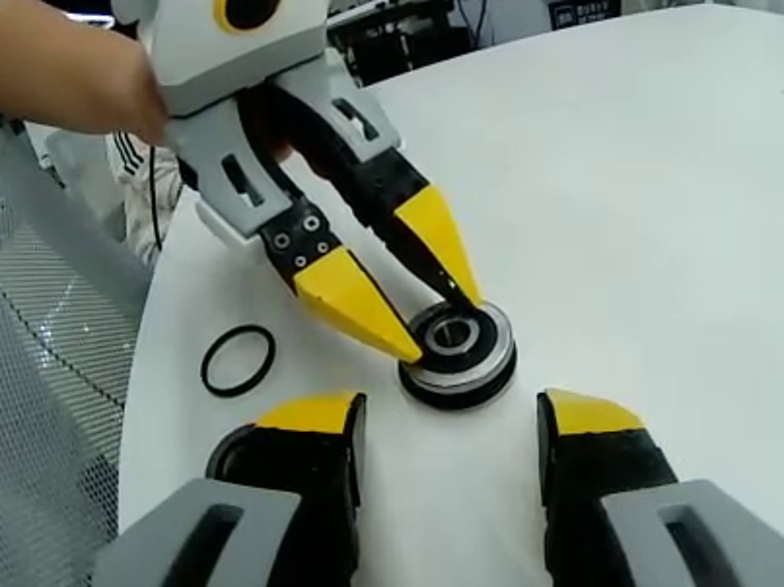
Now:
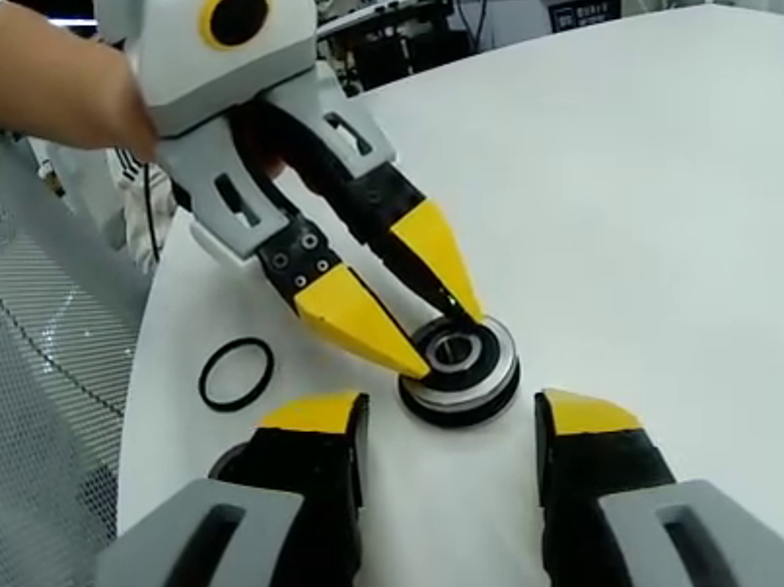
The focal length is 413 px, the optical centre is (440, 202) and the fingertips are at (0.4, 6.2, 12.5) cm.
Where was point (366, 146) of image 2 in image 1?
[373, 132]
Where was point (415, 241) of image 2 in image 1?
[418, 225]
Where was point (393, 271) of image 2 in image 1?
[395, 253]
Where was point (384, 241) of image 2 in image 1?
[387, 225]
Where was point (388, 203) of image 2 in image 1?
[392, 187]
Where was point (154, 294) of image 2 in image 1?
[157, 281]
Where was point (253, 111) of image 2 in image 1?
[262, 95]
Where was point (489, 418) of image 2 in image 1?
[487, 401]
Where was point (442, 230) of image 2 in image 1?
[444, 215]
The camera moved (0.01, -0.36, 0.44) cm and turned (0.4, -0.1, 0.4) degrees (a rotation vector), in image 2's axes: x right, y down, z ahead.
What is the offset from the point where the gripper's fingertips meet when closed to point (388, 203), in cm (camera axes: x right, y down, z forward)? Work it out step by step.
Same point in image 1: (392, 187)
Lens distortion: too large to triangulate
Estimated depth ≈ 14.4 cm
Right of the camera = (x − centre x) × depth ÷ focal length = (388 − 440) × 14.4 ÷ 413 = -1.8 cm
Down from the camera = (y − centre y) × depth ÷ focal length = (203 − 202) × 14.4 ÷ 413 = 0.0 cm
Offset = (right, down, depth) − fingertips = (-1.8, 0.0, 14.4) − (0.4, 6.2, 12.5) = (-2.2, -6.2, 1.9) cm
If I closed now, would that point be between the fingertips? no
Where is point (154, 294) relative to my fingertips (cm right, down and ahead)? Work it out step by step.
Same point in image 1: (157, 281)
Lens distortion: too large to triangulate
Estimated depth ≈ 24.6 cm
Right of the camera ≈ -21.1 cm
Down from the camera ≈ 6.8 cm
Offset = (right, down, depth) − fingertips = (-21.1, 6.8, 24.6) − (0.4, 6.2, 12.5) = (-21.5, 0.6, 12.1) cm
If I closed now, would that point be between the fingertips? no
